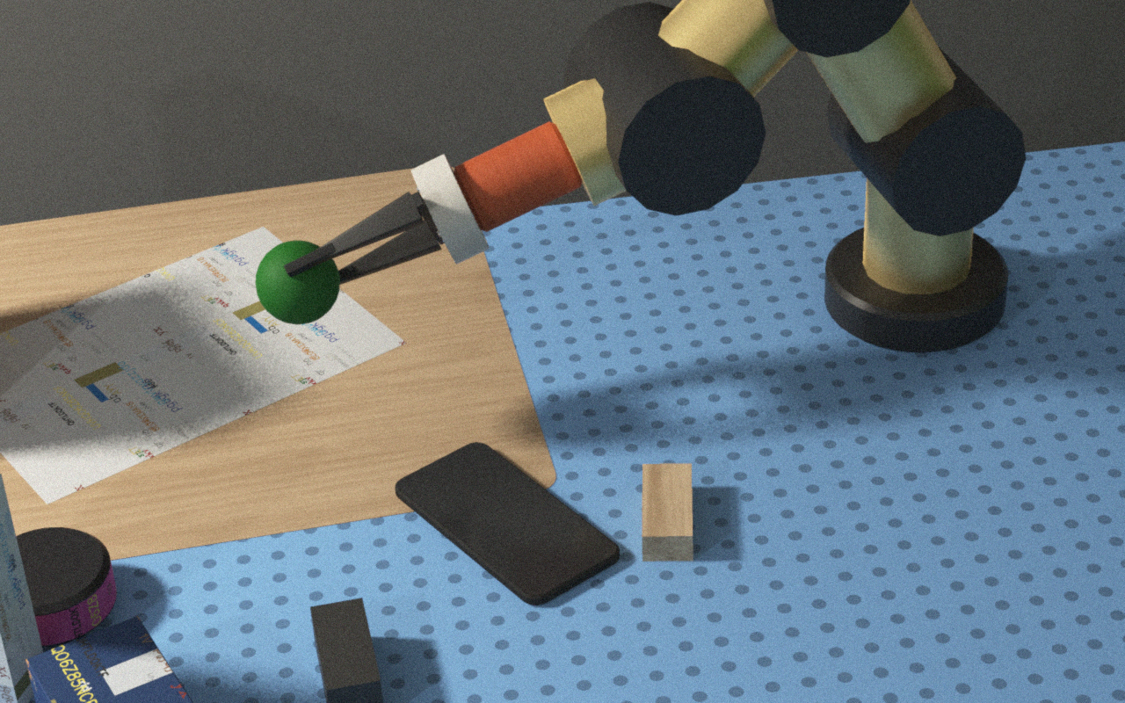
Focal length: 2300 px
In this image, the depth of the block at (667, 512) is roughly 1.5 m.
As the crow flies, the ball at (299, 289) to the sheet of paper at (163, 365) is 0.2 m.
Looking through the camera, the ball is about 1.5 m away.
